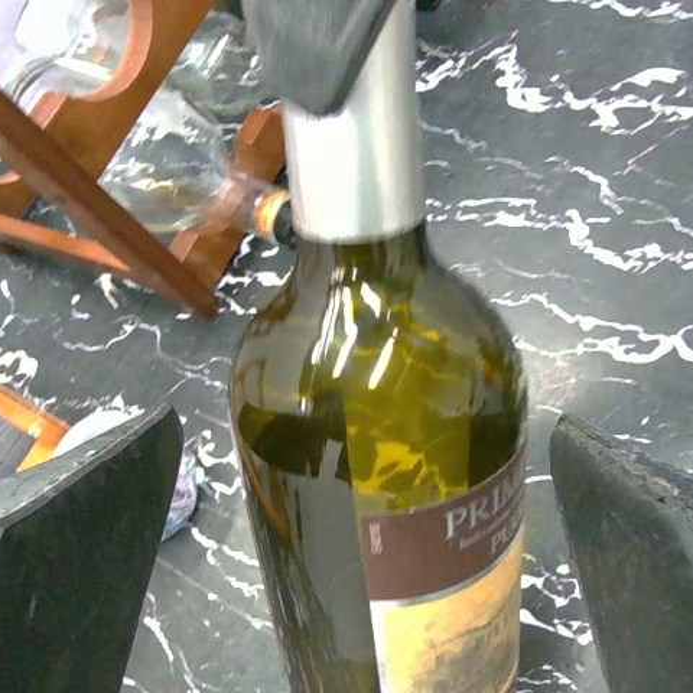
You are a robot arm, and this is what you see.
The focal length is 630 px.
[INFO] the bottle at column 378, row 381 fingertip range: 3 cm
